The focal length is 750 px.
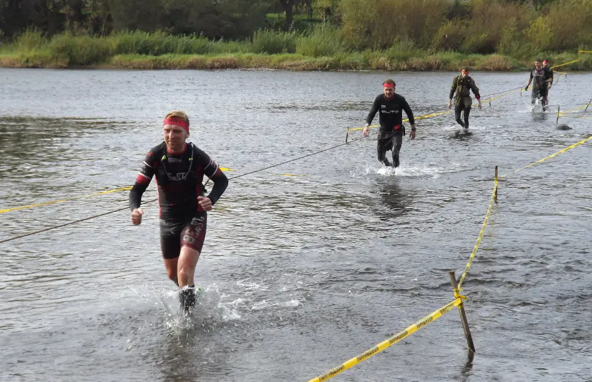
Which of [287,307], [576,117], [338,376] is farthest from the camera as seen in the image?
[576,117]

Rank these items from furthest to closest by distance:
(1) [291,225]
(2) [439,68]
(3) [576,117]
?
1. (2) [439,68]
2. (3) [576,117]
3. (1) [291,225]

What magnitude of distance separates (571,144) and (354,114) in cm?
1023

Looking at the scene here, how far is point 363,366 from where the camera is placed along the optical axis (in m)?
6.23

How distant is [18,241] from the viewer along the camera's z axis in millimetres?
9956

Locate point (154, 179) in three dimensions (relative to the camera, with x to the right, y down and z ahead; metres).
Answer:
(-2.86, -0.23, 15.05)

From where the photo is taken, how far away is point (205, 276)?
8.43 meters

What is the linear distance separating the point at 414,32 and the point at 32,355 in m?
59.6

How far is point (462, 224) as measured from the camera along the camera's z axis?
35.1ft

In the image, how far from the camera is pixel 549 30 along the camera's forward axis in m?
63.2

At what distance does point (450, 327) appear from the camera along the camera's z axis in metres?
6.95

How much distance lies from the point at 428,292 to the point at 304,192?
218 inches

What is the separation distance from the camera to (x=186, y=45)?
67.1 m

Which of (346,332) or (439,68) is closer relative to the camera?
(346,332)

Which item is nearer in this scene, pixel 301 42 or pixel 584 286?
pixel 584 286

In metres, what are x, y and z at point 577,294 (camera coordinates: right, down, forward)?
(2.91, 1.07, 7.71)

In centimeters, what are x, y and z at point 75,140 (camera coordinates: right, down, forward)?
(-601, -137, 2038)

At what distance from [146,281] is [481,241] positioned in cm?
434

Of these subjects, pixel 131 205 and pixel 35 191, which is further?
pixel 35 191

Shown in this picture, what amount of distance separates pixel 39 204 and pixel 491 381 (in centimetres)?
859

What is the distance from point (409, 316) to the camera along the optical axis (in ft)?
23.6

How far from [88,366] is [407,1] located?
60632mm

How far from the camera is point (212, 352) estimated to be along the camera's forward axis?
6425mm
